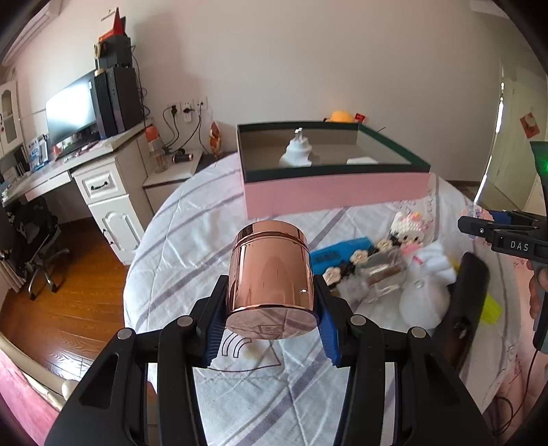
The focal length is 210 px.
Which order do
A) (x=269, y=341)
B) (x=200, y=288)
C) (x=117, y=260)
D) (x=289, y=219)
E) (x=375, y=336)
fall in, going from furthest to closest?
(x=117, y=260), (x=289, y=219), (x=200, y=288), (x=269, y=341), (x=375, y=336)

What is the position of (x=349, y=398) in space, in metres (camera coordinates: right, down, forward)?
(0.023, 0.049, 0.042)

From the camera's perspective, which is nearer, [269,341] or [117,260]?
[269,341]

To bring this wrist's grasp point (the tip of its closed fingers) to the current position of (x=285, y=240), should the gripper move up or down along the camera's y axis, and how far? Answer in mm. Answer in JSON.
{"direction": "up", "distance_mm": 28}

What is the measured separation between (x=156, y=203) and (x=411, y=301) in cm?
118.6

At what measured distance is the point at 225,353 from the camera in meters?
0.125

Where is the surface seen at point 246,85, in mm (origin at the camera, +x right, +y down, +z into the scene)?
(-133, -842, 1061)

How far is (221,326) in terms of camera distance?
87 millimetres

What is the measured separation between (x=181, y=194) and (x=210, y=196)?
0.174 ft

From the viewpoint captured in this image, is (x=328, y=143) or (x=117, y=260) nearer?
(x=328, y=143)

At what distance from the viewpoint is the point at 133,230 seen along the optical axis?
0.937 metres

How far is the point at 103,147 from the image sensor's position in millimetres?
646

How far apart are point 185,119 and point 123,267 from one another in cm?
99.9

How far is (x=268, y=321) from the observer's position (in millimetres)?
89

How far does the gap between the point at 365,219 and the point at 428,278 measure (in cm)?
12.4

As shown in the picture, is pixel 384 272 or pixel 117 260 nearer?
pixel 384 272

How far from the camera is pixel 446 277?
0.126m

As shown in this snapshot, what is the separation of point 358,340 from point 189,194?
0.284 m

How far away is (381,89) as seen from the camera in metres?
1.139

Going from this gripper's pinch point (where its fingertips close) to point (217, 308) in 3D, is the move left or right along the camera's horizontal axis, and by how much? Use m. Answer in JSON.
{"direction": "left", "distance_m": 0.022}

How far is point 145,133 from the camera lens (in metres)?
0.871

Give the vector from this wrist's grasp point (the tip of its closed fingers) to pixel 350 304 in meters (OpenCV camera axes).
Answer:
(0.066, 0.029, 0.022)

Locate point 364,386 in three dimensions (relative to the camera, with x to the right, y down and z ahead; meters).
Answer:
(0.028, 0.046, 0.043)

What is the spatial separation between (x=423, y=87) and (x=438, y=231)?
5.948 ft

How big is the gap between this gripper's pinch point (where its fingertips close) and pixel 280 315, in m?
0.047

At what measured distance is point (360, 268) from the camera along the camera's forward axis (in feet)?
0.508

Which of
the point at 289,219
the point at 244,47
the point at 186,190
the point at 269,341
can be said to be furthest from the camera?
the point at 244,47
